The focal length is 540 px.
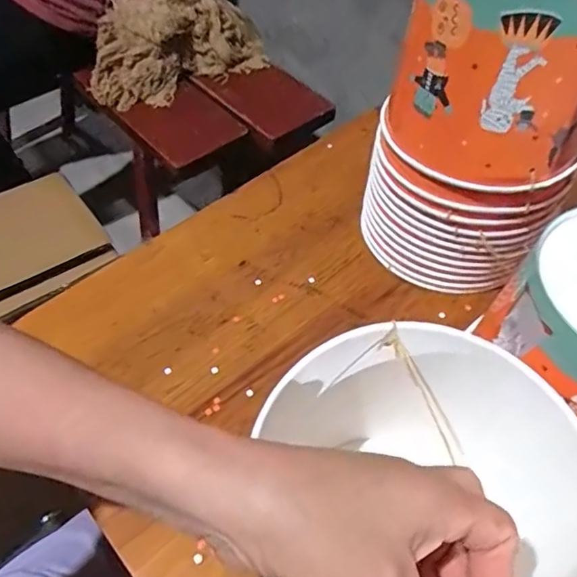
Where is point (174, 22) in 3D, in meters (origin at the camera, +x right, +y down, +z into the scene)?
(-0.211, -0.493, 0.974)

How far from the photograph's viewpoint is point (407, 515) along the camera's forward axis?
0.199 m

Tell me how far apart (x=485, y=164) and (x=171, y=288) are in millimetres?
280

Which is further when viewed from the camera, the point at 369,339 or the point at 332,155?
the point at 332,155

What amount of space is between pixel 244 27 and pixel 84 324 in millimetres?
846

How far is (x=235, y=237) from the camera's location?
520 millimetres

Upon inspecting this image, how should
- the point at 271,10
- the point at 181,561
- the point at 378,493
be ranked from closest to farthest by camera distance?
the point at 378,493 → the point at 181,561 → the point at 271,10

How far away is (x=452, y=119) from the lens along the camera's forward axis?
36.5cm

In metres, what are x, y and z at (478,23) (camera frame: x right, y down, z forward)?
(0.115, -0.160, 0.318)

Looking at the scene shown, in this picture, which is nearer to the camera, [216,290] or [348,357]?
[348,357]

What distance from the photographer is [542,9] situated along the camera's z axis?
0.988 feet

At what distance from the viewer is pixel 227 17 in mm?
1025

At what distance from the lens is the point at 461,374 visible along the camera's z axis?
12.10 inches

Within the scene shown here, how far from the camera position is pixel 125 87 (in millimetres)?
1000

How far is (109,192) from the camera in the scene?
1561mm

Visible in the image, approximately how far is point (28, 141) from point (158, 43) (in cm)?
95.0

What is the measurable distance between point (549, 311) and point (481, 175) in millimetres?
124

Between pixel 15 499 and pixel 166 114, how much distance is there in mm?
698

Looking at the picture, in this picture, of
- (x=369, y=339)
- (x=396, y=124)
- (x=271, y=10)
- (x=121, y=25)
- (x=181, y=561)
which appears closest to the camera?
(x=369, y=339)

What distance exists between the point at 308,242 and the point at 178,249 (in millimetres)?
126

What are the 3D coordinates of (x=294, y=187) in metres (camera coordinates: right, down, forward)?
(0.006, -0.108, 0.565)

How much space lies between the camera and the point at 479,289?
472 millimetres

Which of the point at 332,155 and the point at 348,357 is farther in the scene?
the point at 332,155
